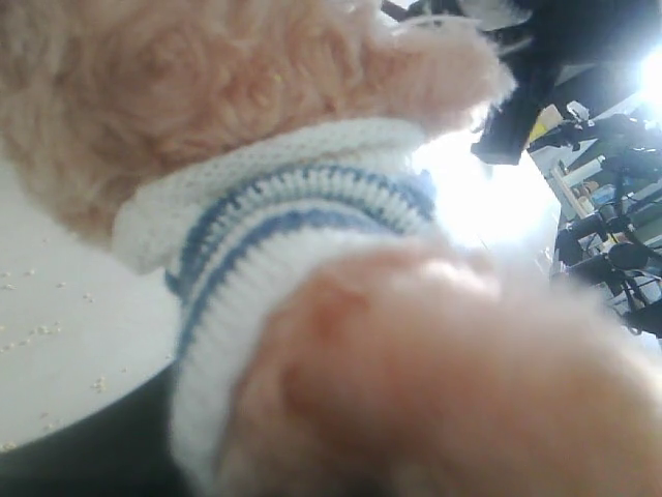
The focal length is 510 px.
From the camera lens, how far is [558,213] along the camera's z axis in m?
1.72

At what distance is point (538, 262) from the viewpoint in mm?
1101

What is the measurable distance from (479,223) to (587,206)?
1.77 meters

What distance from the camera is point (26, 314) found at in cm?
23.1

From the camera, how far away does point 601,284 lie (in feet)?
3.52

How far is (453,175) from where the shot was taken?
3.083 ft

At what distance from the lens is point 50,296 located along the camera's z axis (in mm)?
244

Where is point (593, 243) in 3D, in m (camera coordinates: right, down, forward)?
(0.792, 0.055, 1.540)

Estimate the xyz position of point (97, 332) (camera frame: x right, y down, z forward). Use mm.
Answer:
(-114, 53, 253)

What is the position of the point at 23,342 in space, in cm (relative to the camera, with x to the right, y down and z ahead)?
(-13.3, 5.1, 22.4)

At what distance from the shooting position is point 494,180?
3.968 feet

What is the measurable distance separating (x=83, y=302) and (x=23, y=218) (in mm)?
51

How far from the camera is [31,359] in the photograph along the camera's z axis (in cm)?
22.3

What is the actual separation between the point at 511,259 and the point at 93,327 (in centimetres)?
82.2

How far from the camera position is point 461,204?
0.88 metres
